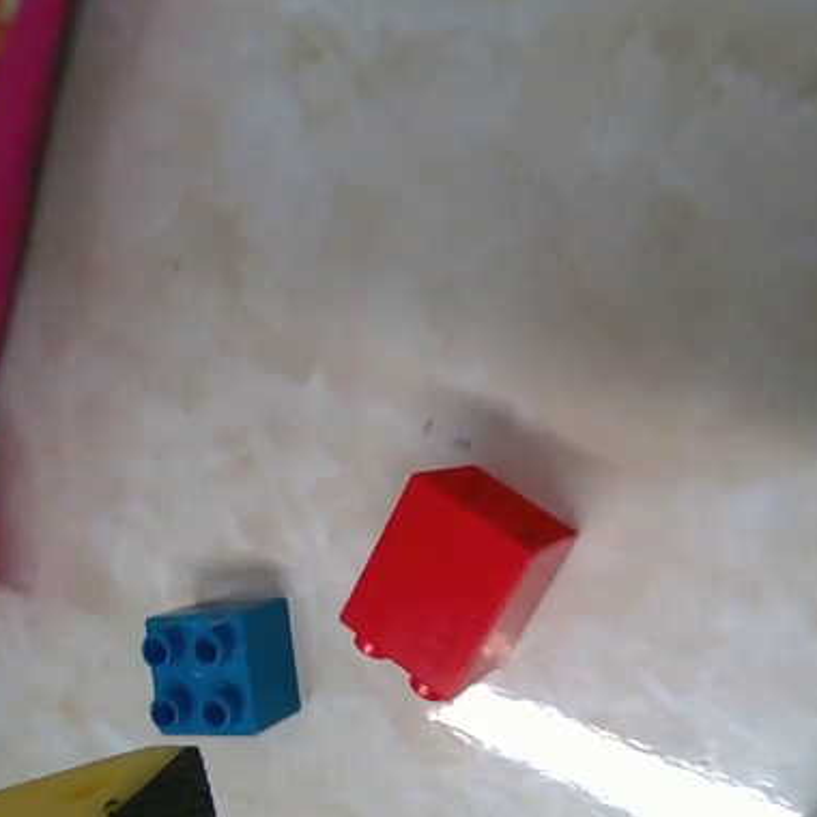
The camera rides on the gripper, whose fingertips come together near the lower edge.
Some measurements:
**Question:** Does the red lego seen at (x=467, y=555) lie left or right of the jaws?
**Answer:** Left

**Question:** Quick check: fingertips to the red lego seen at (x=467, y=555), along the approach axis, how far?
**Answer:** 8.0 centimetres

